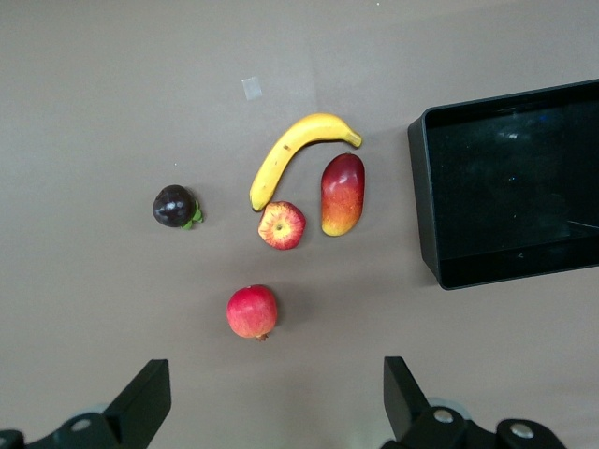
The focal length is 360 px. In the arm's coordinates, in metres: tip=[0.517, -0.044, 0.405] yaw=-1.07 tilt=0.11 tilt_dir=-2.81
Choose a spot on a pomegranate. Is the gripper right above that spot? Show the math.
Pomegranate: at (253, 304)
Going straight down, the gripper lands at: (299, 223)
Offset right in the picture: about -0.071 m
Offset up in the picture: about -0.119 m
Picture right, in the arm's axes = (cos(yaw), sin(yaw)) = (cos(-1.07), sin(-1.07)) = (0.480, -0.877)
Picture up, in the arm's axes = (-sin(yaw), cos(yaw)) = (0.877, 0.480)
Move = offset right * picture right + offset up * picture up = -0.071 * (0.480, -0.877) + (-0.119) * (0.877, 0.480) = (-0.138, 0.005) m
Goal = tip + move = (0.517, -0.044) + (-0.138, 0.005) = (0.379, -0.039) m
Distance to move = sqrt((-0.138)^2 + 0.005^2) = 0.138 m
Lined up (within 0.02 m)? 0.138 >= 0.02, so no
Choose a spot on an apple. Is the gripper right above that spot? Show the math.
Apple: at (282, 224)
Going straight down, the gripper lands at: (299, 223)
Offset right in the picture: about -0.024 m
Offset up in the picture: about 0.000 m
Picture right, in the arm's axes = (cos(yaw), sin(yaw)) = (cos(-1.07), sin(-1.07)) = (0.480, -0.877)
Picture up, in the arm's axes = (-sin(yaw), cos(yaw)) = (0.877, 0.480)
Move = offset right * picture right + offset up * picture up = -0.024 * (0.480, -0.877) + 0.000 * (0.877, 0.480) = (-0.012, 0.021) m
Goal = tip + move = (0.517, -0.044) + (-0.012, 0.021) = (0.505, -0.023) m
Distance to move = sqrt((-0.012)^2 + 0.021^2) = 0.024 m
Lined up (within 0.02 m)? 0.024 >= 0.02, so no
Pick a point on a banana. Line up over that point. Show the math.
Banana: at (316, 126)
Going straight down, the gripper lands at: (299, 223)
Offset right in the picture: about 0.027 m
Offset up in the picture: about 0.135 m
Picture right, in the arm's axes = (cos(yaw), sin(yaw)) = (cos(-1.07), sin(-1.07)) = (0.480, -0.877)
Picture up, in the arm's axes = (-sin(yaw), cos(yaw)) = (0.877, 0.480)
Move = offset right * picture right + offset up * picture up = 0.027 * (0.480, -0.877) + 0.135 * (0.877, 0.480) = (0.131, 0.041) m
Goal = tip + move = (0.517, -0.044) + (0.131, 0.041) = (0.648, -0.003) m
Distance to move = sqrt(0.131^2 + 0.041^2) = 0.137 m
Lined up to begin with (within 0.02 m)? 0.137 >= 0.02, so no
